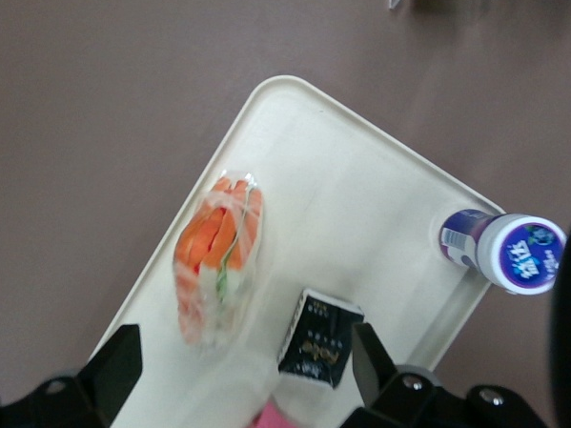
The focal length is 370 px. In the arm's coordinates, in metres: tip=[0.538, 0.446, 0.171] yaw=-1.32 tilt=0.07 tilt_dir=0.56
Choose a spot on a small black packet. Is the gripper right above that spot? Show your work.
Small black packet: pixel (322, 339)
Where the gripper would land: (267, 249)
Error right in the picture: about 0.046 m
Error up in the picture: about -0.072 m
Picture right, in the arm's axes = (cos(yaw), sin(yaw)) = (cos(-1.32), sin(-1.32)) = (0.248, -0.969)
Picture up, in the arm's axes = (-sin(yaw), cos(yaw)) = (0.969, 0.248)
Move = error right * picture right + error up * picture up = 0.046 * (0.248, -0.969) + (-0.072) * (0.969, 0.248) = (-0.058, -0.062) m
Target = tip + move = (0.538, 0.446) + (-0.058, -0.062) = (0.480, 0.384) m
Length of the move = sqrt((-0.058)^2 + (-0.062)^2) = 0.085 m
Lined up (within 0.02 m)? 0.085 >= 0.02, so no
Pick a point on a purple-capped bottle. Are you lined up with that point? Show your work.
Purple-capped bottle: pixel (513, 251)
Where the gripper would land: (267, 249)
Error right in the picture: about 0.170 m
Error up in the picture: about 0.010 m
Picture right, in the arm's axes = (cos(yaw), sin(yaw)) = (cos(-1.32), sin(-1.32)) = (0.248, -0.969)
Picture up, in the arm's axes = (-sin(yaw), cos(yaw)) = (0.969, 0.248)
Move = error right * picture right + error up * picture up = 0.170 * (0.248, -0.969) + 0.010 * (0.969, 0.248) = (0.052, -0.162) m
Target = tip + move = (0.538, 0.446) + (0.052, -0.162) = (0.590, 0.284) m
Length of the move = sqrt(0.052^2 + (-0.162)^2) = 0.170 m
Lined up (within 0.02 m)? 0.170 >= 0.02, so no
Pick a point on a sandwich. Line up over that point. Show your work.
Sandwich: pixel (216, 257)
Where the gripper would land: (267, 249)
Error right in the picture: about -0.025 m
Error up in the picture: about 0.016 m, after correcting for the viewing angle (in raw pixels, the point is below the landing spot)
Picture right, in the arm's axes = (cos(yaw), sin(yaw)) = (cos(-1.32), sin(-1.32)) = (0.248, -0.969)
Picture up, in the arm's axes = (-sin(yaw), cos(yaw)) = (0.969, 0.248)
Move = error right * picture right + error up * picture up = -0.025 * (0.248, -0.969) + 0.016 * (0.969, 0.248) = (0.009, 0.028) m
Target = tip + move = (0.538, 0.446) + (0.009, 0.028) = (0.547, 0.474) m
Length of the move = sqrt(0.009^2 + 0.028^2) = 0.029 m
Lined up before the move (within 0.02 m)? 0.029 >= 0.02, so no
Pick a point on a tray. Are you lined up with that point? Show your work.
Tray: pixel (345, 201)
Where the gripper would land: (267, 249)
Error right in the picture: about 0.070 m
Error up in the picture: about 0.041 m
Picture right, in the arm's axes = (cos(yaw), sin(yaw)) = (cos(-1.32), sin(-1.32)) = (0.248, -0.969)
Picture up, in the arm's axes = (-sin(yaw), cos(yaw)) = (0.969, 0.248)
Move = error right * picture right + error up * picture up = 0.070 * (0.248, -0.969) + 0.041 * (0.969, 0.248) = (0.057, -0.058) m
Target = tip + move = (0.538, 0.446) + (0.057, -0.058) = (0.595, 0.388) m
Length of the move = sqrt(0.057^2 + (-0.058)^2) = 0.081 m
Lined up (within 0.02 m)? 0.081 >= 0.02, so no
